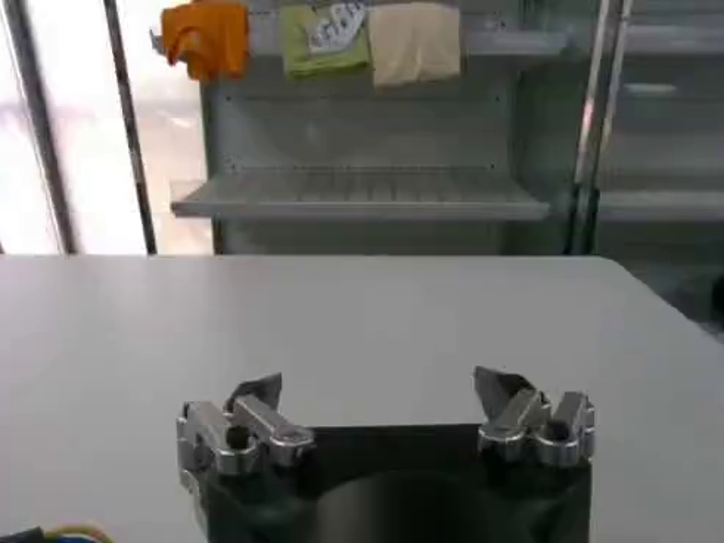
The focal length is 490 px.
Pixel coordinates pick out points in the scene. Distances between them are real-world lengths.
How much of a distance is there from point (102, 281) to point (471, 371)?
43.8 centimetres

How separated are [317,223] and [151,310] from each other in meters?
1.074

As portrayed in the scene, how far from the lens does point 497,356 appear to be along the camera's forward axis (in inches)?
16.28

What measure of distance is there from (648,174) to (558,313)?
1.208 m

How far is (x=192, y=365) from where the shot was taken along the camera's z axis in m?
0.404

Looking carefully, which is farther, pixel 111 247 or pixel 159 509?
pixel 111 247

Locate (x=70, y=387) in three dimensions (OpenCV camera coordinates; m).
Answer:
(-0.225, 0.089, 0.376)

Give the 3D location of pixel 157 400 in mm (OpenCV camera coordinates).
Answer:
(-152, 95, 360)

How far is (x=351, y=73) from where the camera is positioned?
106.2cm

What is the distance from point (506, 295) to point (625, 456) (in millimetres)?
247

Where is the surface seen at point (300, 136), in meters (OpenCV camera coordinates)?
(-0.188, -0.409, 1.494)

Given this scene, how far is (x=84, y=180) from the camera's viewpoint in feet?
6.013

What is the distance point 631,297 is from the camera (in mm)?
521

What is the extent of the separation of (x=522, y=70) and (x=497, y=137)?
0.639ft

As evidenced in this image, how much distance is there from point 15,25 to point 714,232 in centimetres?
237.0

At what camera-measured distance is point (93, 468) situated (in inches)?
11.66

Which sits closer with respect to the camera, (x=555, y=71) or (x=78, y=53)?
(x=555, y=71)

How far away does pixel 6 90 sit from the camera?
1764mm

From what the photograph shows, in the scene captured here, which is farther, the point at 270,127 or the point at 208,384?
the point at 270,127

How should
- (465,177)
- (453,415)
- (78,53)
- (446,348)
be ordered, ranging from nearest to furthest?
(453,415) < (446,348) < (465,177) < (78,53)

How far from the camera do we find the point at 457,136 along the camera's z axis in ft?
4.808

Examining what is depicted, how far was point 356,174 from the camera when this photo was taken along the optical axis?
56.50 inches

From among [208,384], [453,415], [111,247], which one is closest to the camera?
[453,415]
